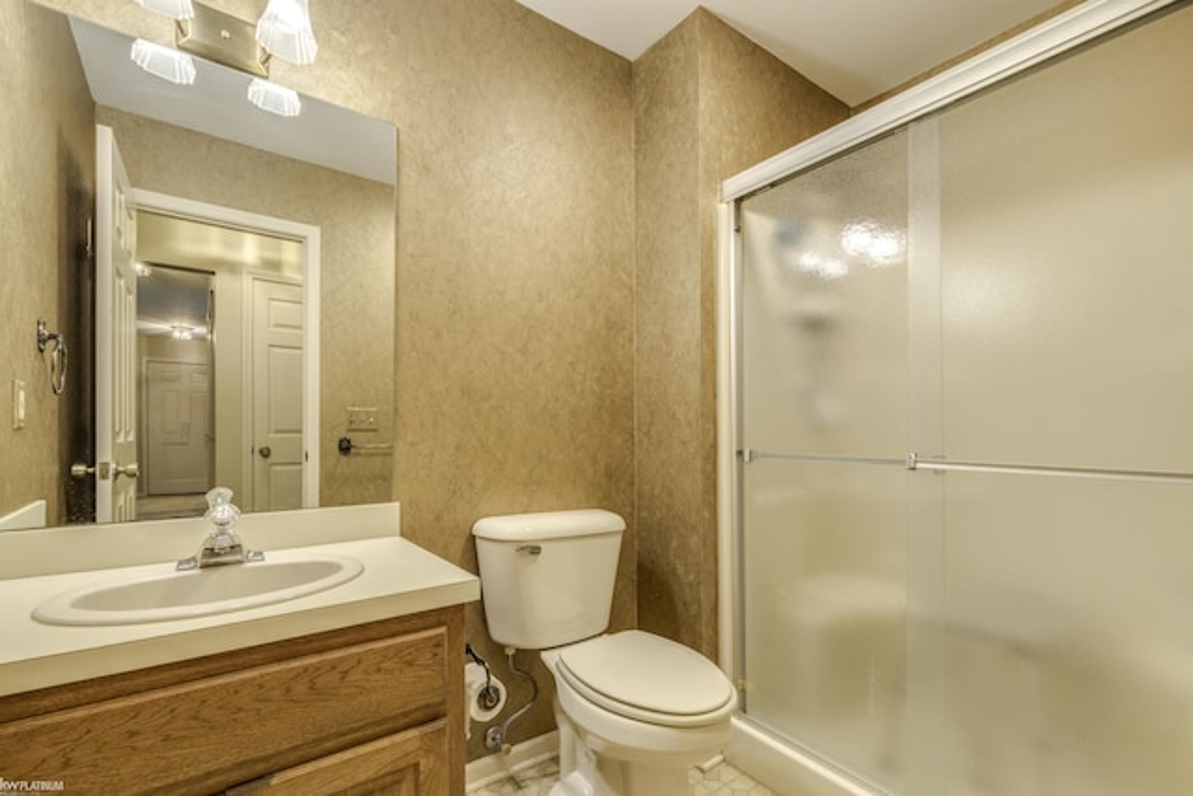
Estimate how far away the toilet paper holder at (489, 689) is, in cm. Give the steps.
Edges: (469, 643), (486, 710)
Real size ≈ 18.4 cm
Size in the image = √((486 - 469)² + (710 - 643)²) = 69 px
Focal length ≈ 560 px
Depth = focal length × real size / size in the image = 560 × 18.4 / 69 = 149.3 cm
